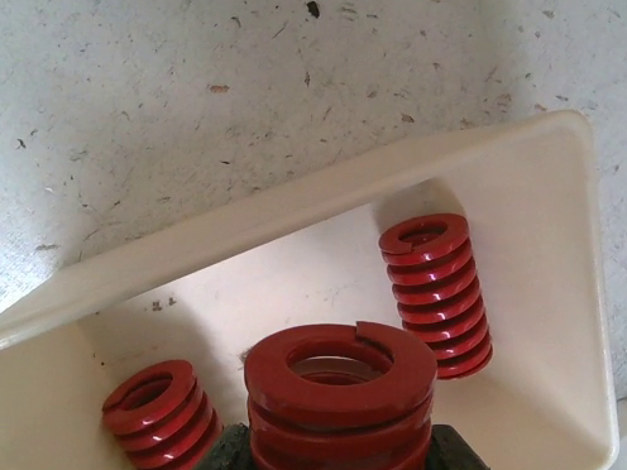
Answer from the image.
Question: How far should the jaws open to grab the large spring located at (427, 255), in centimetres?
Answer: 2.8 centimetres

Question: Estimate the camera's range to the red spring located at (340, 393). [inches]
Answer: 3.0 inches

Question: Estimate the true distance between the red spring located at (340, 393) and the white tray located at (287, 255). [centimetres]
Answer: 9.6 centimetres

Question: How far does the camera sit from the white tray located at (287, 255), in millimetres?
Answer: 166 millimetres

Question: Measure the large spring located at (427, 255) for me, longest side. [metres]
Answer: 0.056 metres

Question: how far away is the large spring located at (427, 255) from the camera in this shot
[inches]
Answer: 6.0 inches

